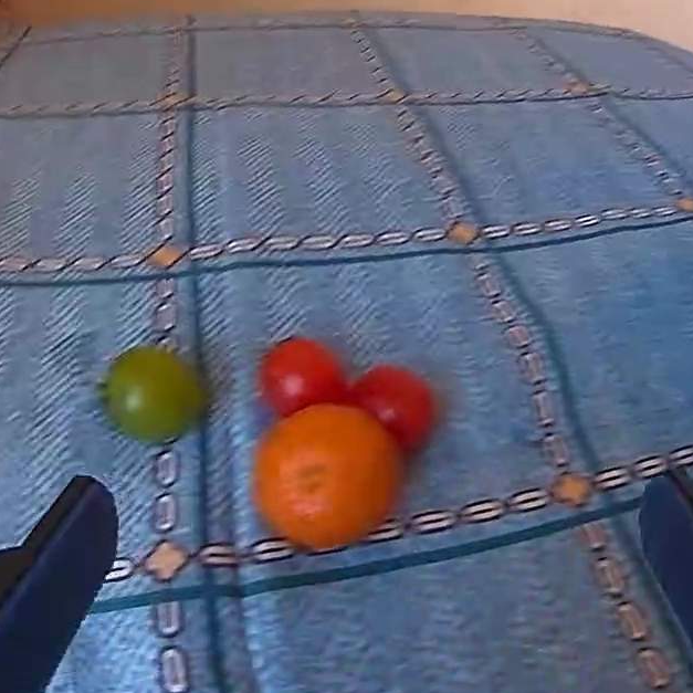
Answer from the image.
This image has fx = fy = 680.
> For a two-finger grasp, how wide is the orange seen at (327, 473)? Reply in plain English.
Around 3.9 centimetres, I'd say.
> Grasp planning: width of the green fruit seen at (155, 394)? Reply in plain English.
Somewhere near 3.0 centimetres.
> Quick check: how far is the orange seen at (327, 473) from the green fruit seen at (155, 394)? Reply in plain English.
Around 5.8 centimetres, point to point.
